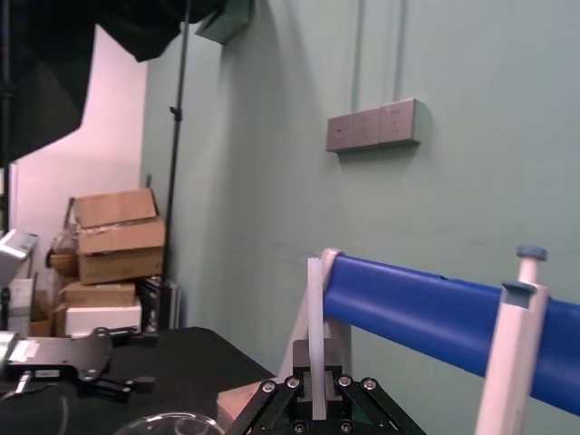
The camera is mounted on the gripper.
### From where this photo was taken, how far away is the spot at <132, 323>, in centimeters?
I'd say 163cm.

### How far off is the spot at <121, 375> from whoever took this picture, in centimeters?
Estimated at 61cm.

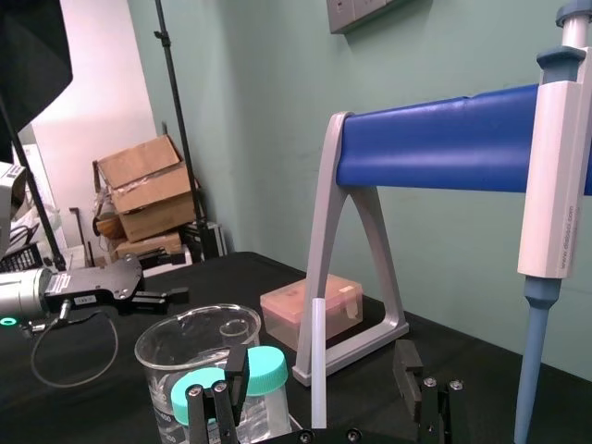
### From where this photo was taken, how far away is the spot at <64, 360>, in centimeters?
I'd say 49cm.

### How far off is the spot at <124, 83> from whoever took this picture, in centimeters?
Estimated at 234cm.

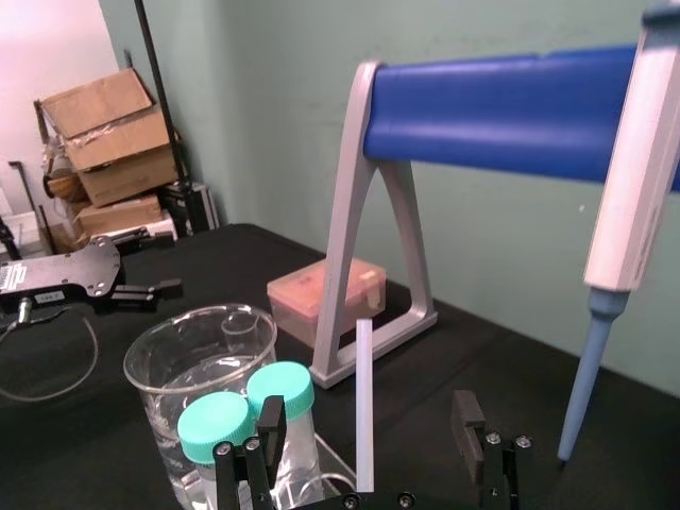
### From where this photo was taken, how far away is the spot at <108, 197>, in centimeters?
I'd say 167cm.

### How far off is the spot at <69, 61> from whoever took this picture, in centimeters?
Estimated at 208cm.

